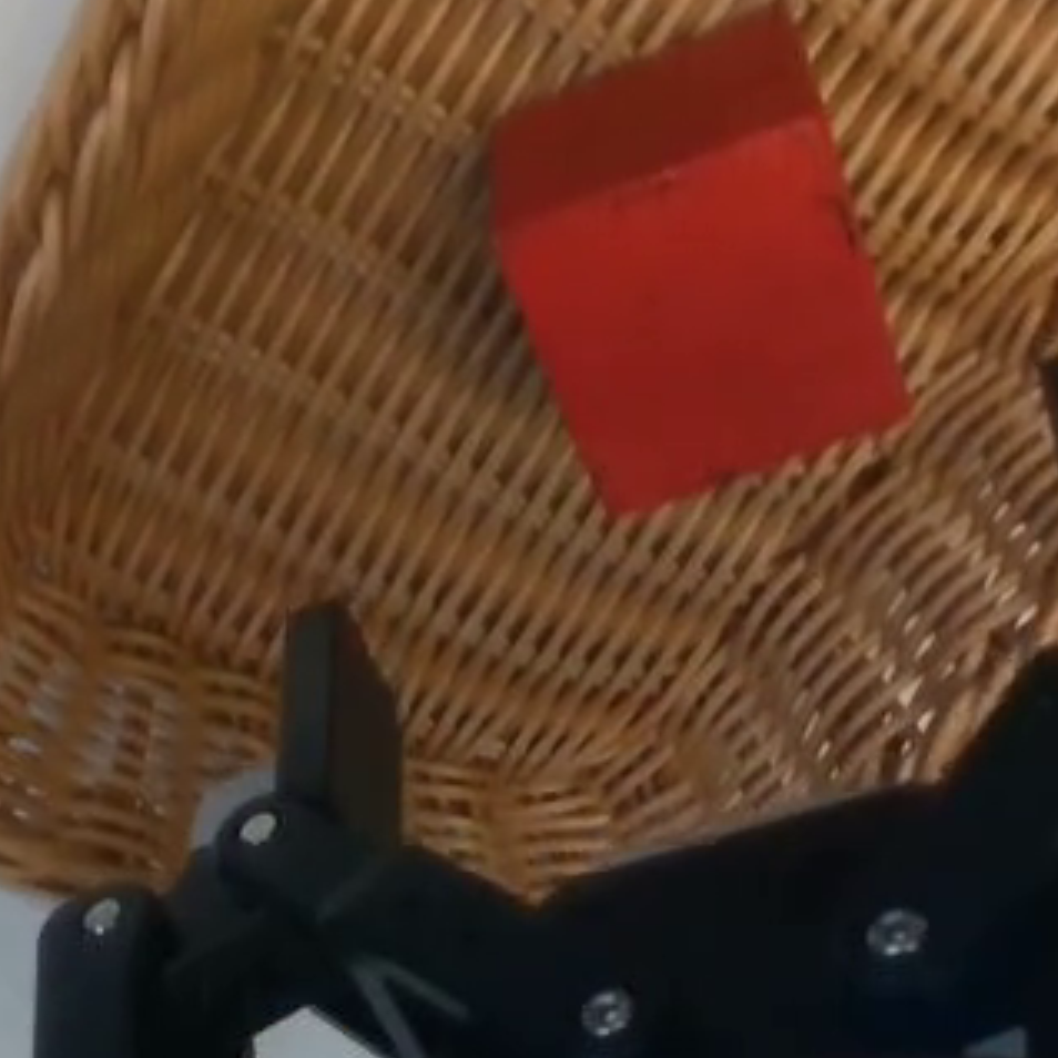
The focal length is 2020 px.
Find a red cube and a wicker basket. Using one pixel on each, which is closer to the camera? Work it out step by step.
Red cube: pixel (673, 231), depth ≈ 28.1 cm
Wicker basket: pixel (224, 384), depth ≈ 35.4 cm
Comparison: 28.1 < 35.4
Closer: red cube
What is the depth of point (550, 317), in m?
0.290
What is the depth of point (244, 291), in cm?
34.6
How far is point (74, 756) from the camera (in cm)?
37.1
